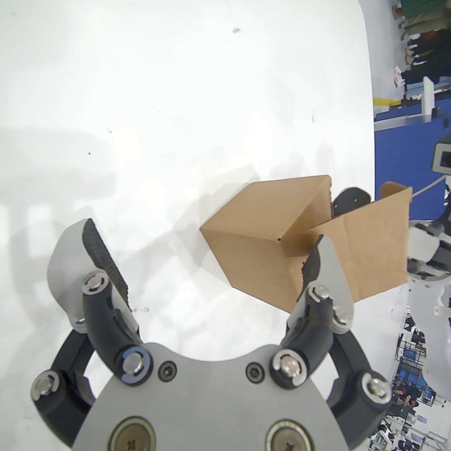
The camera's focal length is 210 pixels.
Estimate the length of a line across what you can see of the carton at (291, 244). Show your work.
Physical size ≈ 14.0 cm
Edge pixels: (213, 253), (408, 233)
Size in pixels = sqrt((408 - 213)^2 + (253 - 233)^2) = 196 px
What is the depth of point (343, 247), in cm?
12.8
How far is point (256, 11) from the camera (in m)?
0.199
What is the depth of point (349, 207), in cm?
19.5
